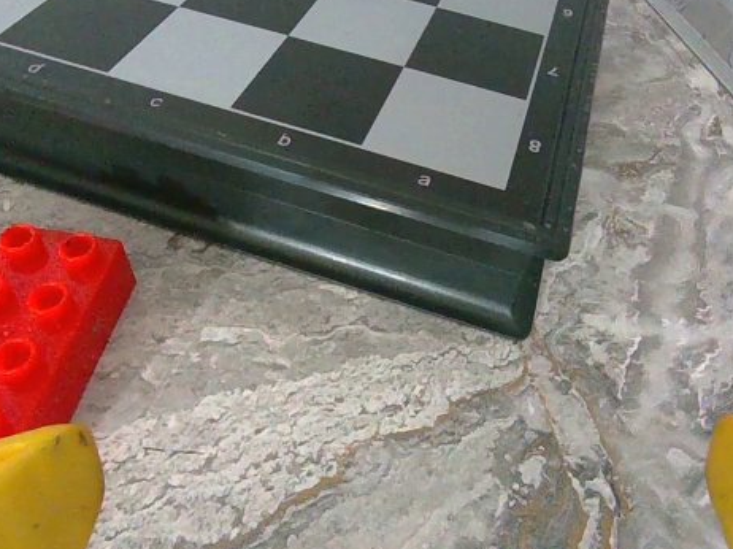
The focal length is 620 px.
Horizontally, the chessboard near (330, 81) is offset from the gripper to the left.
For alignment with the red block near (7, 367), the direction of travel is left.
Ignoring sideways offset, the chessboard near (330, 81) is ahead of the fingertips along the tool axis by 12 cm.
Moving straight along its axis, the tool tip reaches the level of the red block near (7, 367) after 4 cm.
